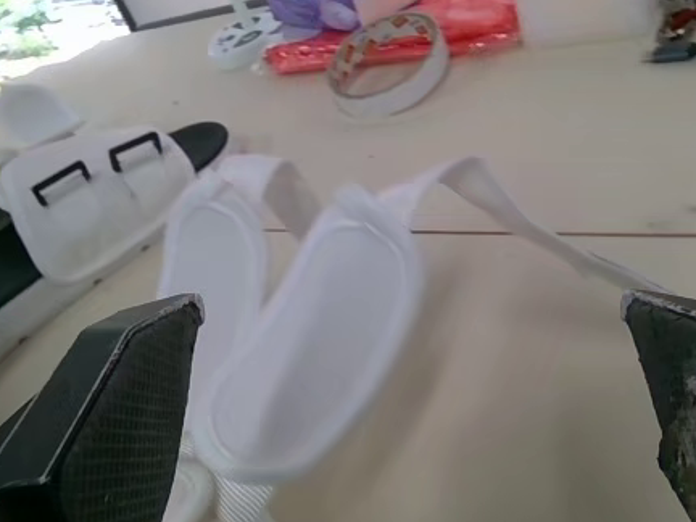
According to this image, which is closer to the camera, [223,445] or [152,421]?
[152,421]

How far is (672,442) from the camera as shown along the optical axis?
0.086 meters

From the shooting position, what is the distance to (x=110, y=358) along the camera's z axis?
0.237ft

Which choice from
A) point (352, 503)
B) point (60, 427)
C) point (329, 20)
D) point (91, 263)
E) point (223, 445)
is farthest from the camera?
point (329, 20)

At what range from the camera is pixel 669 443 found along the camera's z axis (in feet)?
0.283

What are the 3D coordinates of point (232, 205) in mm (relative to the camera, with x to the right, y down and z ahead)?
(-35, -17, 192)

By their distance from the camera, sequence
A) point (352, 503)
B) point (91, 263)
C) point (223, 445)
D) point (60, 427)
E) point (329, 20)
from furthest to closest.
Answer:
1. point (329, 20)
2. point (91, 263)
3. point (352, 503)
4. point (223, 445)
5. point (60, 427)

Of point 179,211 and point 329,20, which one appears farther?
point 329,20

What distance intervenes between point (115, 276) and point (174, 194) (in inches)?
2.34

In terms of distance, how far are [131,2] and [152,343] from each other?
1078 millimetres

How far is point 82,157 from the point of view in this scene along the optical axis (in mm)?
359

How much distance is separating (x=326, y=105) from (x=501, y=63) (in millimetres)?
126

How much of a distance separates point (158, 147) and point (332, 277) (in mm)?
241

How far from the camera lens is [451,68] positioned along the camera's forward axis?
43.5 cm

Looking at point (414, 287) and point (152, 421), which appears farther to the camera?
point (414, 287)

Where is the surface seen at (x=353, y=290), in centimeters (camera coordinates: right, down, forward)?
(0.2, 0.8, 16.7)

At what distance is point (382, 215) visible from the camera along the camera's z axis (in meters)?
0.166

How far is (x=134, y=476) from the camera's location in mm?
74

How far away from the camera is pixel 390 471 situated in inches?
8.23

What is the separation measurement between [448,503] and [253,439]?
0.237 feet

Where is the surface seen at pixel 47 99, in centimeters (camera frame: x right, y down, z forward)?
(-21.7, -11.7, 45.9)

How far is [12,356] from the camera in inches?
13.43
